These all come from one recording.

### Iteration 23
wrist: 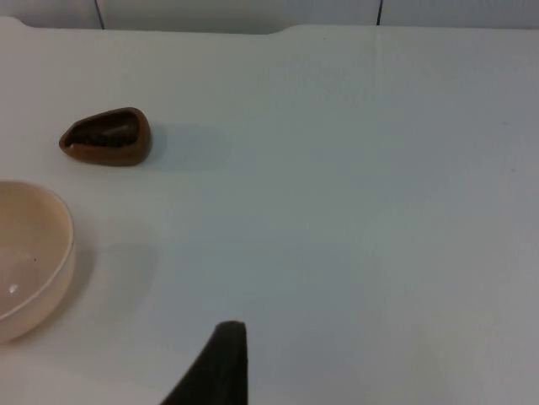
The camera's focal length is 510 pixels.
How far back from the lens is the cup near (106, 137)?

552 millimetres

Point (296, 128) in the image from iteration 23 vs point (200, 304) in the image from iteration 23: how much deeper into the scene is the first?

146 millimetres

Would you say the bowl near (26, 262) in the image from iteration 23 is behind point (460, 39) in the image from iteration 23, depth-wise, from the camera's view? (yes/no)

No


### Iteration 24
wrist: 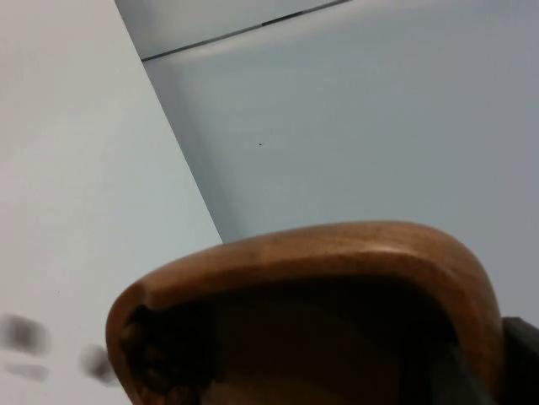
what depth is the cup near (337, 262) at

109 millimetres

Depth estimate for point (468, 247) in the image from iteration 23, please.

467 millimetres

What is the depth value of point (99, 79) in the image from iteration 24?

464 millimetres

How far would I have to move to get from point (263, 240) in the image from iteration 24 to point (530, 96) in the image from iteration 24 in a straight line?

353 millimetres

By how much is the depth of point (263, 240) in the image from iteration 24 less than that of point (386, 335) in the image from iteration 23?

291 millimetres

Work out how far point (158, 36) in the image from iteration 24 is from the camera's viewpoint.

512 millimetres

